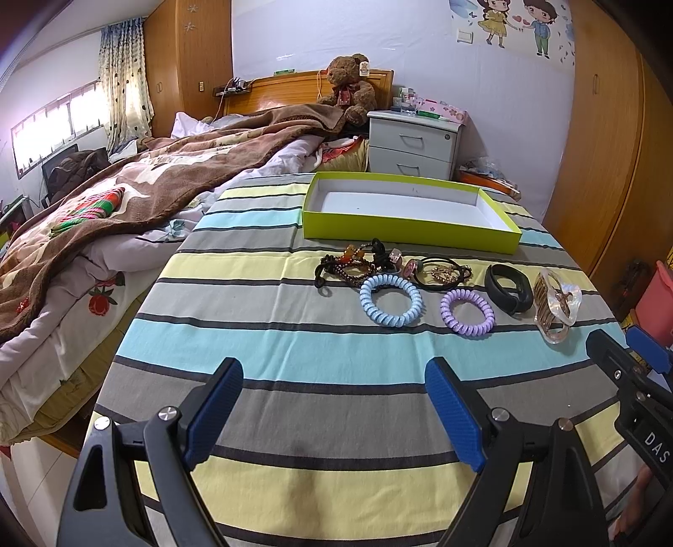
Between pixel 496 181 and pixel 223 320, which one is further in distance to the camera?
pixel 496 181

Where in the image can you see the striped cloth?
(295,337)

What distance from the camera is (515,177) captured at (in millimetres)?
1109

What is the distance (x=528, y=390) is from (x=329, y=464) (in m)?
0.159

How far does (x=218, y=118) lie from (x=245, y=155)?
1.476 metres

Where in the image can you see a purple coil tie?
(467, 312)

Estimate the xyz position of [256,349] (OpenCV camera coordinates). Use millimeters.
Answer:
(-57, 44, 184)

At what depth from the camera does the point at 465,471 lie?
113 mm

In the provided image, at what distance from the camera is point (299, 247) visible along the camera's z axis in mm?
276

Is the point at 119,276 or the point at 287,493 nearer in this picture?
the point at 287,493

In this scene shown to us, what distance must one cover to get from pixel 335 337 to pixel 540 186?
5.242ft

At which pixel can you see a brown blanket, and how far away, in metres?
[126, 189], 0.619 metres

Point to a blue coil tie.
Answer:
(390, 300)

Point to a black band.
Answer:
[508, 288]

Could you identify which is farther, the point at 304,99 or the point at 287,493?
the point at 304,99

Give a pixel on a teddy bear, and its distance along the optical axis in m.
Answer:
[349,88], 1.017 m

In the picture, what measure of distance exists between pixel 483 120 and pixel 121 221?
1.623m

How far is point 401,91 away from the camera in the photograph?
3.673ft

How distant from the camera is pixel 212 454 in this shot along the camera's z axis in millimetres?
122

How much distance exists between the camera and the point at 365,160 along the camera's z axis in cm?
108.9

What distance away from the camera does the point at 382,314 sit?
0.200 metres

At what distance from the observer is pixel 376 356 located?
181 millimetres

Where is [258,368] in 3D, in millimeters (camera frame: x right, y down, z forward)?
(-52, 56, 172)
